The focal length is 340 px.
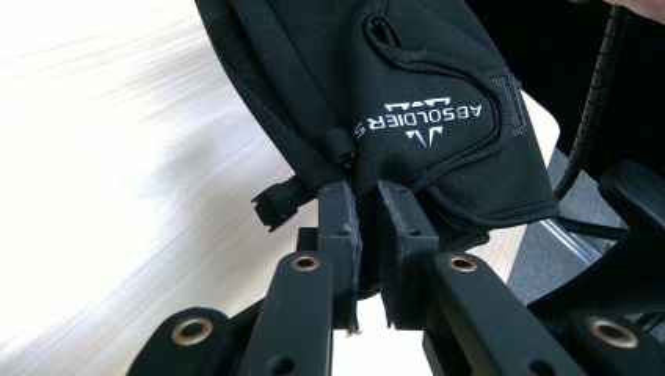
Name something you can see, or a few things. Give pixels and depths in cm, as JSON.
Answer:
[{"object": "black glove", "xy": [408, 86], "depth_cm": 11.4}]

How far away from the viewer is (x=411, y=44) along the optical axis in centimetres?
12.1

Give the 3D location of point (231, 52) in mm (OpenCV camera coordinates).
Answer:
(-33, -45, 112)

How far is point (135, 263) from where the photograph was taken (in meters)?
0.192

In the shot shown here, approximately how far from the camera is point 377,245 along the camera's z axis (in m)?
0.097

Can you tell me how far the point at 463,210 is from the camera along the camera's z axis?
10.9cm

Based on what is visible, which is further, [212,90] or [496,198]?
[212,90]

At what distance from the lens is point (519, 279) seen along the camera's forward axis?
3.663 ft

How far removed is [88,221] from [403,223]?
0.194m

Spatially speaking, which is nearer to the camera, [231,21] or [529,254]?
[231,21]

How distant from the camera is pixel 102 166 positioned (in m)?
0.210

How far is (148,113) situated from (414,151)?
20.6 cm

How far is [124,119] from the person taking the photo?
0.230 metres

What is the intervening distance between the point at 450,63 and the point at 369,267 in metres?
0.077

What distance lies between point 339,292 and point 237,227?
0.160 meters

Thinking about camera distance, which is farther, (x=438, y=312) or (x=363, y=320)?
(x=363, y=320)

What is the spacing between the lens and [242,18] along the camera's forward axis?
0.105 m

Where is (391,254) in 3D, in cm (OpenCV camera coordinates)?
(1.4, 1.6, 8.1)
